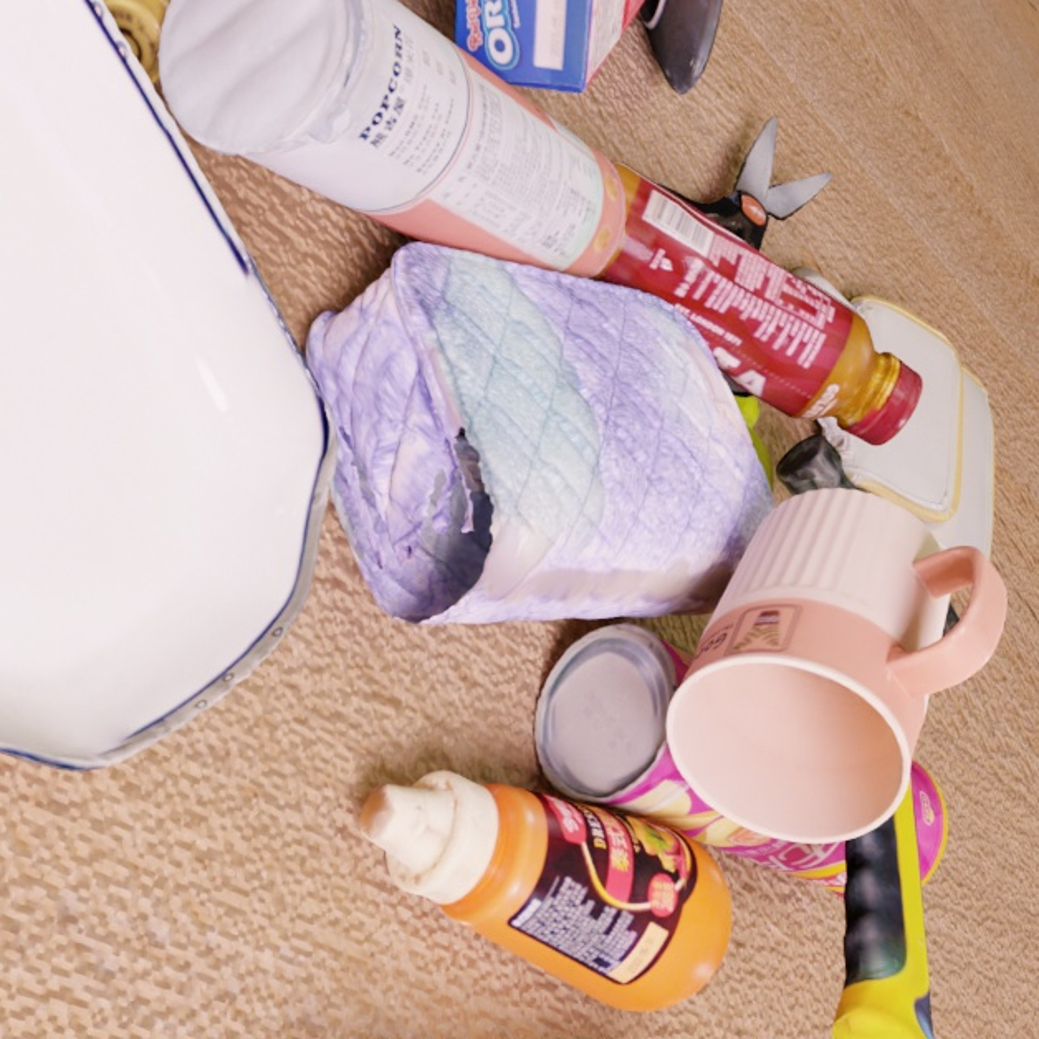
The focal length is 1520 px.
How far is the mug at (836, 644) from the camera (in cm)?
53.7
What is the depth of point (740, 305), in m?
0.651
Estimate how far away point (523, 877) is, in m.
0.492
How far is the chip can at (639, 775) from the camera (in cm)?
63.5
